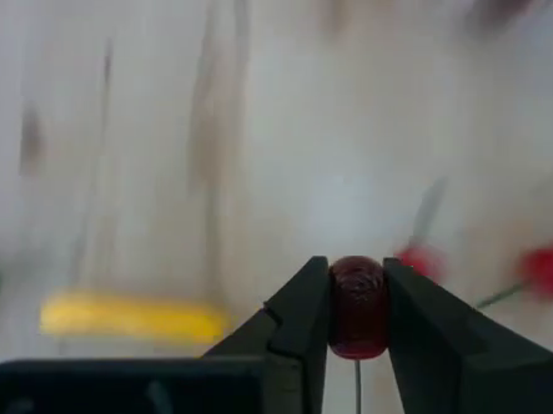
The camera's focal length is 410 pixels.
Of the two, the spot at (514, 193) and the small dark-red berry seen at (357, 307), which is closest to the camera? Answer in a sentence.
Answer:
Of the spot at (514, 193) and the small dark-red berry seen at (357, 307), the one in front from the camera's view is the small dark-red berry seen at (357, 307).
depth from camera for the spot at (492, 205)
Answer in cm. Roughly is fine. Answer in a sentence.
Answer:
In camera coordinates, the spot at (492, 205) has a depth of 17 centimeters.
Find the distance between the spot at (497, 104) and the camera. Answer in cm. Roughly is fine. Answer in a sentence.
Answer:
The z-distance from the camera to the spot at (497, 104) is 17 centimeters.
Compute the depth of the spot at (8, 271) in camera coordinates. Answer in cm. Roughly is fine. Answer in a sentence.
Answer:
From the lens, the spot at (8, 271) is about 17 centimeters away.
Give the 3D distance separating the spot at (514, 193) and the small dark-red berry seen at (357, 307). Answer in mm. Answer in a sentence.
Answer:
The small dark-red berry seen at (357, 307) lies at a distance from the spot at (514, 193) of about 118 millimeters.
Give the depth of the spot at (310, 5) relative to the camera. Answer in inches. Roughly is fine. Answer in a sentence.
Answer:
The depth of the spot at (310, 5) is 7 inches.
